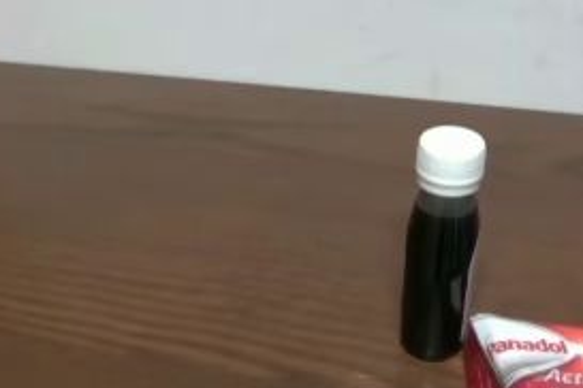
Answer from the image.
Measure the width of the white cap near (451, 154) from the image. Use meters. 0.028 meters
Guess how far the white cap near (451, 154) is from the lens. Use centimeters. 29.7 centimeters
